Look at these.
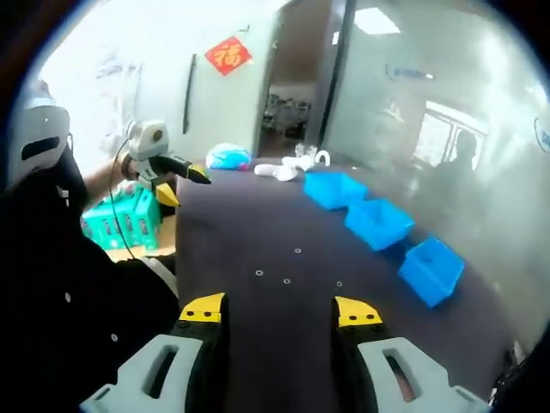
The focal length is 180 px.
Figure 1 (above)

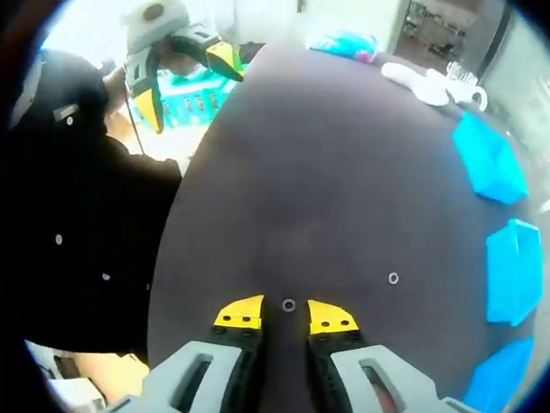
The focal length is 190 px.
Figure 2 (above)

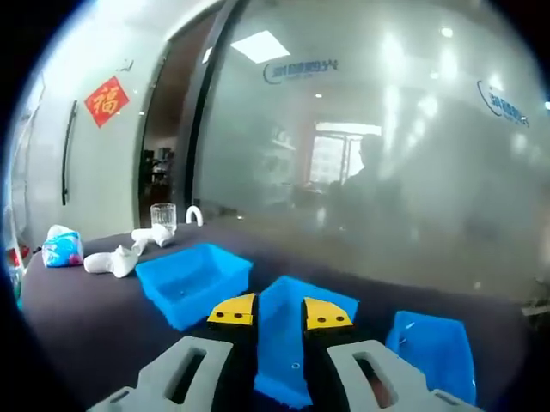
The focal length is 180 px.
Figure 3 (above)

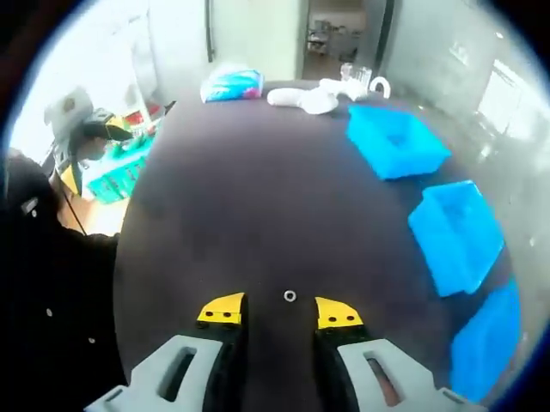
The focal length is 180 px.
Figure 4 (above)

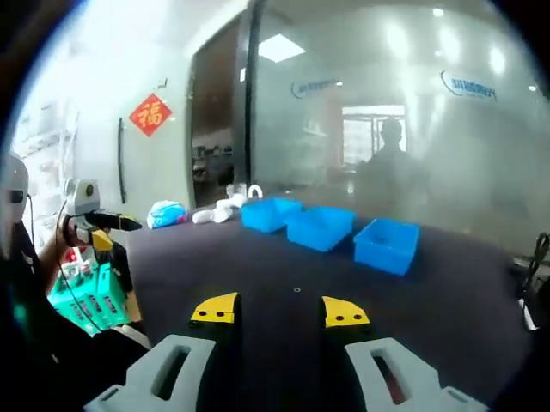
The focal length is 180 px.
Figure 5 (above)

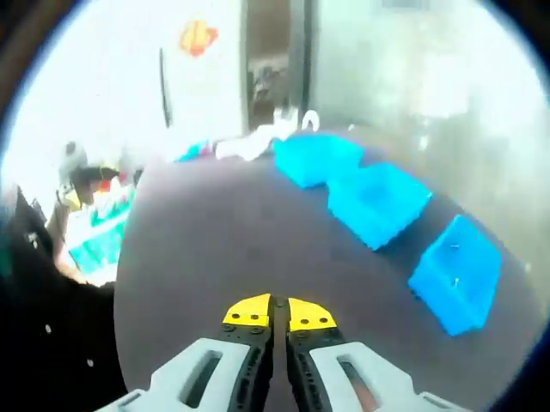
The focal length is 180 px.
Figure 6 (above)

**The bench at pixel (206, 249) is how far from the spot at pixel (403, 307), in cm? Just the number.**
25.1

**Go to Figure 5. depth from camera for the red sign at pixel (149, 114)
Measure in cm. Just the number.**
113.7

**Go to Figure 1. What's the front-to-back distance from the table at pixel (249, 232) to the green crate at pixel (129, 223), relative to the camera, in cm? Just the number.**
58.4

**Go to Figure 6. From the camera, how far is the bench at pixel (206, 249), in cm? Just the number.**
22.1

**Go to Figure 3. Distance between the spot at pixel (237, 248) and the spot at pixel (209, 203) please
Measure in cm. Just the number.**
26.9

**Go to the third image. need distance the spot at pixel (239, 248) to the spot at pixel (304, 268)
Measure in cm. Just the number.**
17.7

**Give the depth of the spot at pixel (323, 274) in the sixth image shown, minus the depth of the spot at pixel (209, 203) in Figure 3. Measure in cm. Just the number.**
-43.7

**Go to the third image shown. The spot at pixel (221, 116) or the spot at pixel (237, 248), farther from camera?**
spot at pixel (221, 116)

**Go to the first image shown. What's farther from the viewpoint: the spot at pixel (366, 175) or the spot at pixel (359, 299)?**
spot at pixel (366, 175)

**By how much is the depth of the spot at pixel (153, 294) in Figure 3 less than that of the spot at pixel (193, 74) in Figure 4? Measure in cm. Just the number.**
86.8

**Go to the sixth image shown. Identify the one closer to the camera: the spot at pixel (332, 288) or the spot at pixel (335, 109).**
spot at pixel (332, 288)

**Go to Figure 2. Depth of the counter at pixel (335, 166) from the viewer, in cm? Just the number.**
16.8

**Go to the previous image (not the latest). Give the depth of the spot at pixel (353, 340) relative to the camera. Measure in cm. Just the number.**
5.7

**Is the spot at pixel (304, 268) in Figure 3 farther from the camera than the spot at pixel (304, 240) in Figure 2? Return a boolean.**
True

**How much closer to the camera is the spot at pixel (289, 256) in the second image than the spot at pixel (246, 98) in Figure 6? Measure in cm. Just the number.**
122.4

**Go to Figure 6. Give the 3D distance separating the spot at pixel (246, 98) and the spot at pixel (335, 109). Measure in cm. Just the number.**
110.3

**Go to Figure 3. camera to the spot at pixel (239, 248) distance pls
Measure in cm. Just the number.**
45.8

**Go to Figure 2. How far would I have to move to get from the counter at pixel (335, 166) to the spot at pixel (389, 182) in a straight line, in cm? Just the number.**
5.6

